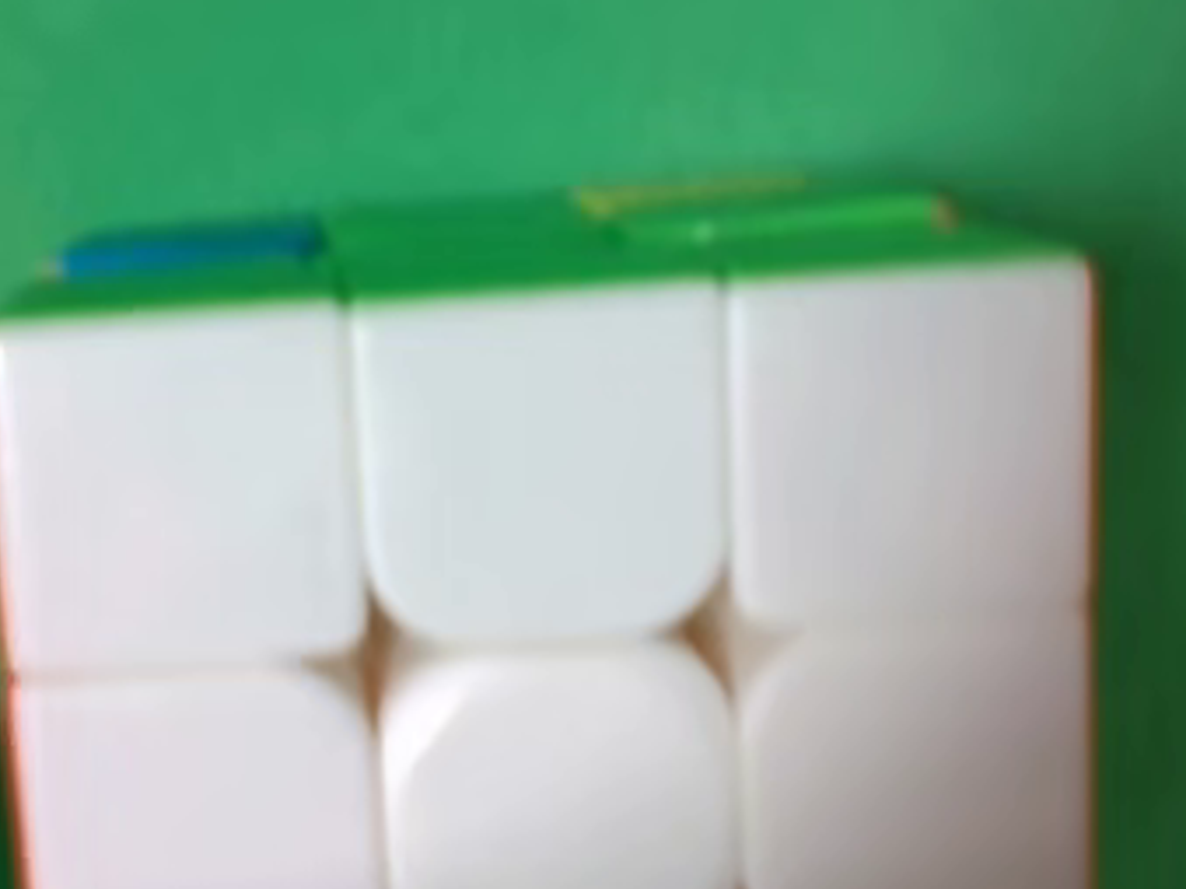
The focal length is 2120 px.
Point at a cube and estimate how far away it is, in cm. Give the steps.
Pixel: (551, 747)
Opposite edges: (8, 766), (1088, 714)
Apparent span = sqrt((1088 - 8)**2 + (766 - 714)**2) = 1081 px
Physical span ~ 6.1 cm
Depth = focal length * physical span / apparent span = 2120 * 6.1 / 1081 = 12.0 cm
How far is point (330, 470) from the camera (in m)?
0.118
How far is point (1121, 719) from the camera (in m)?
0.176
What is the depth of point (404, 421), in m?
0.117
